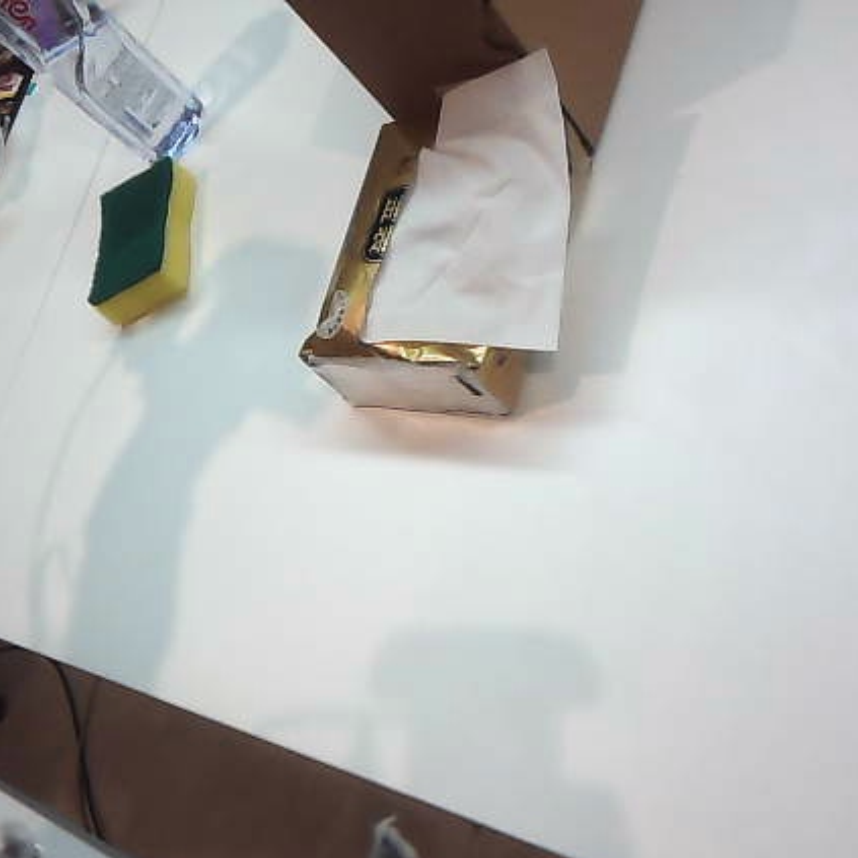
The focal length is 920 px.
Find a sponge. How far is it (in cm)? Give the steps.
Position in the image: (143, 264)
Edges: (134, 319), (156, 163)
Size in the image = √((156 - 134)² + (319 - 163)²) = 158 px
Physical size ≈ 11.4 cm
Depth = focal length · physical size / size in the image = 920 · 11.4 / 158 = 66.4 cm
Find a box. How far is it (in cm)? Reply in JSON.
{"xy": [408, 49], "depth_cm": 42.4}
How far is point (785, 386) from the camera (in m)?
0.36
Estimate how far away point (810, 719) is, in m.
0.32
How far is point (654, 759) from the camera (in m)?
0.34
